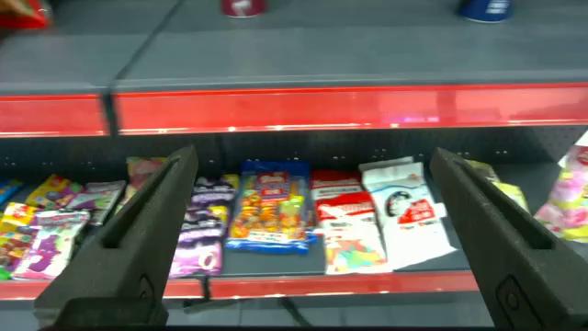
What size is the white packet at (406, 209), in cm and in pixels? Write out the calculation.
True size ≈ 21.2 cm
Edges: (393, 166), (423, 261)
Size in the image = √((423 − 393)² + (261 − 166)²) = 100 px
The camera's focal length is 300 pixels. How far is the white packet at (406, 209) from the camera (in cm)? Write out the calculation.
Distance = focal length × true size ÷ size in the image = 300 × 21.2 ÷ 100 = 63.6 cm
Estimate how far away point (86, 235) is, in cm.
65.6
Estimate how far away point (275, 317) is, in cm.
89.9
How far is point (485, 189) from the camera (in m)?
0.103
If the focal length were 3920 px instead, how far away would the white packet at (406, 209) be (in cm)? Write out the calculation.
Distance = focal length × true size ÷ size in the image = 3920 × 21.2 ÷ 100 = 831.0 cm
